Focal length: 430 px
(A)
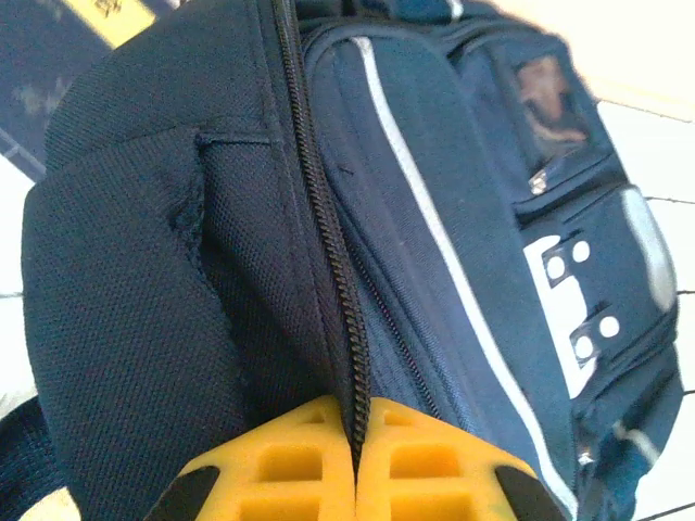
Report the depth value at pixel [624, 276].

0.331 meters, roughly.

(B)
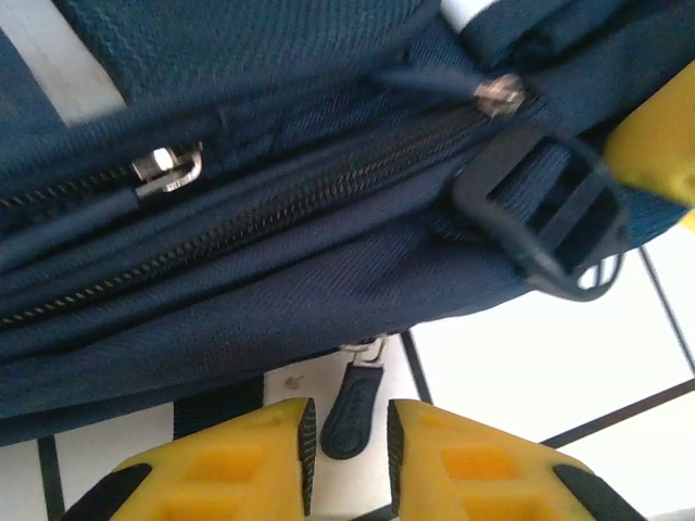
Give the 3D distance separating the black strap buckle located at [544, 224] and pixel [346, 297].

0.044 meters or so.

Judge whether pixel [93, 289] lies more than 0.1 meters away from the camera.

no

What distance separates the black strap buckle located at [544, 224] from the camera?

Roughly 0.088 meters from the viewpoint.

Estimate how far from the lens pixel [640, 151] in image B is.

Somewhere near 0.109 meters.

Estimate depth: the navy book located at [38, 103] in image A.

0.229 meters from the camera.

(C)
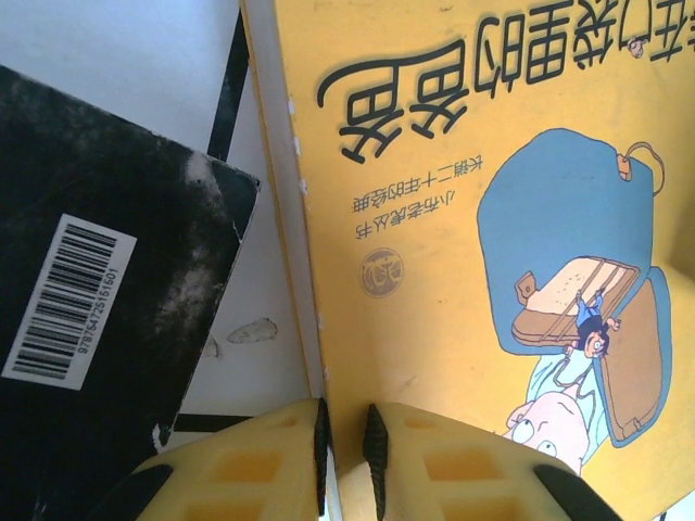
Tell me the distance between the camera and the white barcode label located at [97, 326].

That's 0.064 meters.

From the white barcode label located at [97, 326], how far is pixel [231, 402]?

Straight line: 0.036 meters.

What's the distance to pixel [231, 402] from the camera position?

About 0.092 meters.

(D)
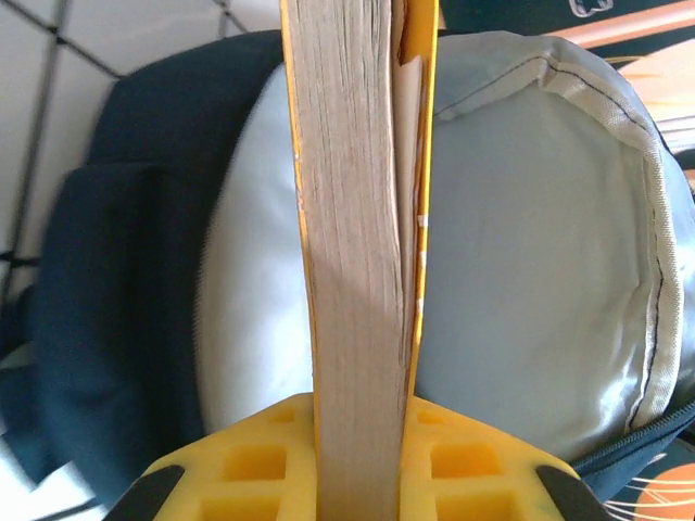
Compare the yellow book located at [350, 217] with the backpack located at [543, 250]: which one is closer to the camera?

Pretty sure it's the yellow book.

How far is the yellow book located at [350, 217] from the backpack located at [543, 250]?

Close to 0.184 meters.

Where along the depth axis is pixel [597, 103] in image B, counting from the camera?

Close to 0.114 meters.

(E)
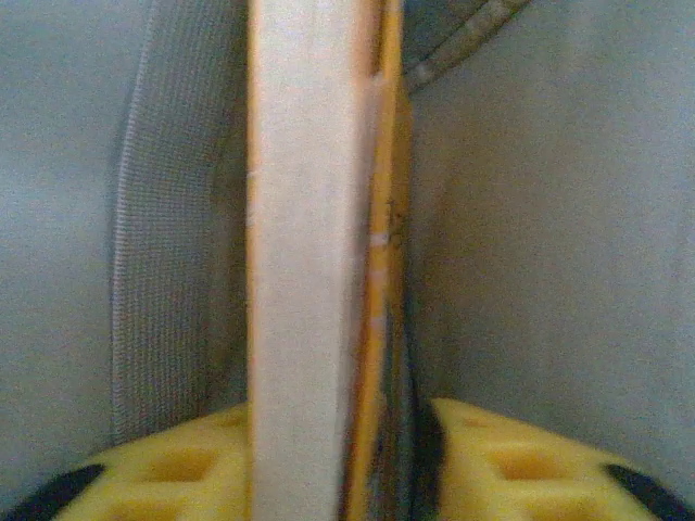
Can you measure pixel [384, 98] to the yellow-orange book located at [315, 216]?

approx 0.021 meters

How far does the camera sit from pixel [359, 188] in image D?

0.062 meters from the camera.

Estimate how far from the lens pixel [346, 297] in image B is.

I'd say 0.081 meters.

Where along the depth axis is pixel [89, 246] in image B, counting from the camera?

Depth: 0.072 meters.

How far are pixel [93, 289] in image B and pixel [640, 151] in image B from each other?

I'd say 0.128 meters.

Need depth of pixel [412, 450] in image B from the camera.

0.069 meters or so.

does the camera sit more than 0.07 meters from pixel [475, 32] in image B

yes

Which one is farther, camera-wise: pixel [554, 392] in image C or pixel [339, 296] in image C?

Pixel [554, 392] in image C.

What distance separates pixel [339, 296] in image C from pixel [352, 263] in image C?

Close to 0.007 meters.

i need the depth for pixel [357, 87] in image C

Pixel [357, 87] in image C sits about 0.074 meters away.

